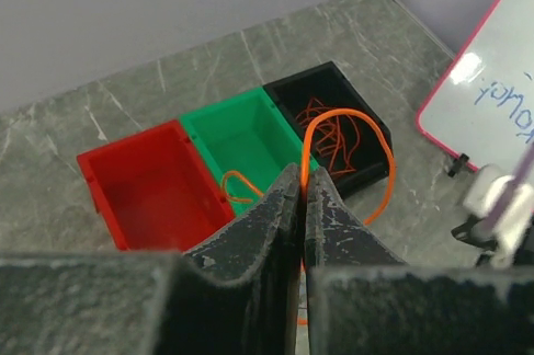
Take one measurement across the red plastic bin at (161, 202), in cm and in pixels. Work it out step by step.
Physical span: about 11.7 cm
Edge pixels: (103, 217), (204, 166)
Span in the image = sqrt((204 - 103)^2 + (217 - 166)^2) = 113 px
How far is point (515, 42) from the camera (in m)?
0.69
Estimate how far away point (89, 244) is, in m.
0.54
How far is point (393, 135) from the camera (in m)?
0.75
